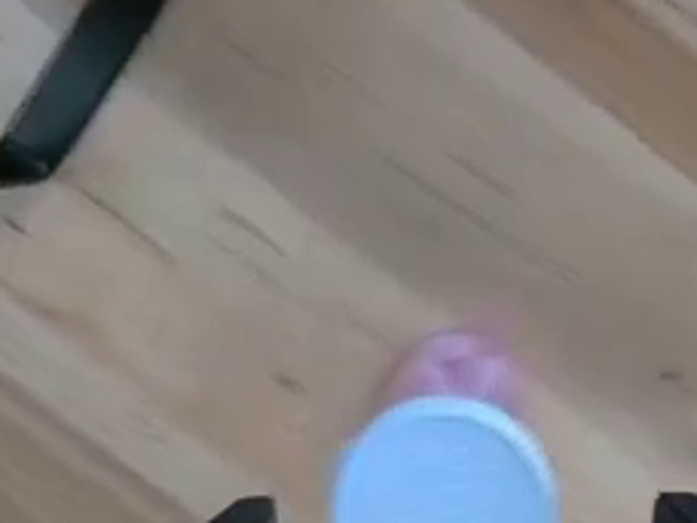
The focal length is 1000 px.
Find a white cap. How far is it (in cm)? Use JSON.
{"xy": [444, 490], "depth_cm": 11.8}
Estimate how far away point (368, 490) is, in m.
0.119
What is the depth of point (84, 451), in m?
0.195
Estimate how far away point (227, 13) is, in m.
0.171
